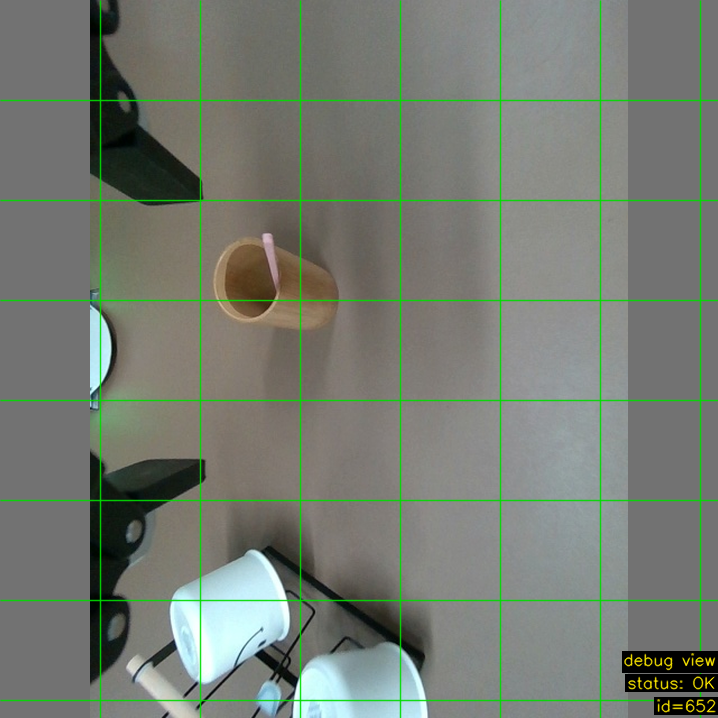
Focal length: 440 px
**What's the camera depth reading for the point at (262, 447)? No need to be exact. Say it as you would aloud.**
five hundred fifty-eight millimetres

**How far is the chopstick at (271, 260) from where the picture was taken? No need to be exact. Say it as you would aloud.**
four hundred five millimetres

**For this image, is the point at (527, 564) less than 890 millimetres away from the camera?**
yes

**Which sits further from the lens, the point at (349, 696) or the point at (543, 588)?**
the point at (543, 588)

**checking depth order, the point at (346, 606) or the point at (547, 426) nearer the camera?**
the point at (547, 426)

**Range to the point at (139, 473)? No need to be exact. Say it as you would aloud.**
one hundred twenty-nine millimetres

